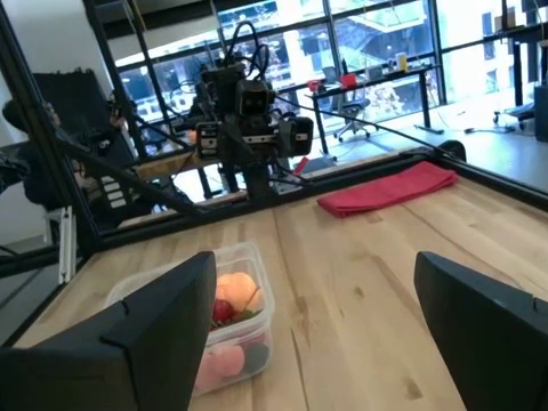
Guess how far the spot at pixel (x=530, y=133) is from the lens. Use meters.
Roughly 3.456 meters.
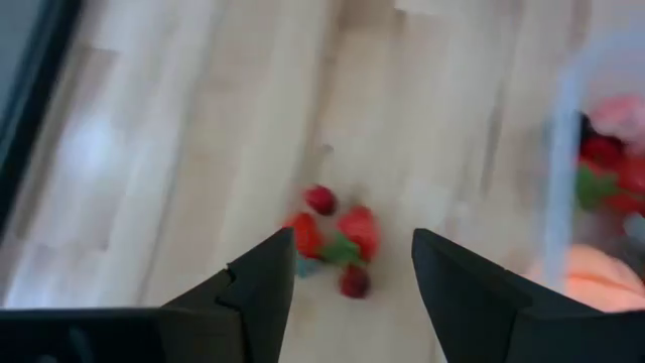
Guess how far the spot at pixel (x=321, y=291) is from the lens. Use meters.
Roughly 0.226 meters.
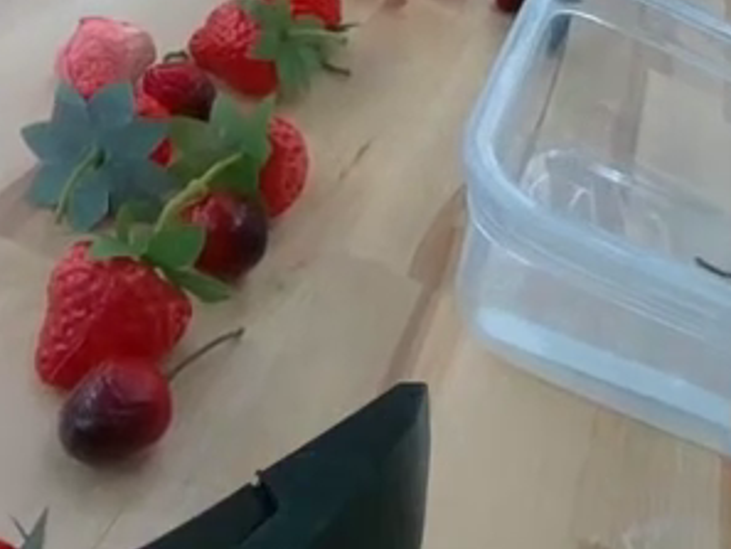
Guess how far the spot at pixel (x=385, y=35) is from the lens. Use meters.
Roughly 0.352 meters.
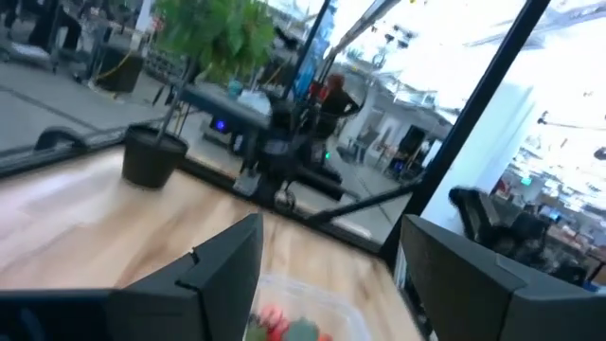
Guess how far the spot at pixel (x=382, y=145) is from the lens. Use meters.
Roughly 4.014 meters.
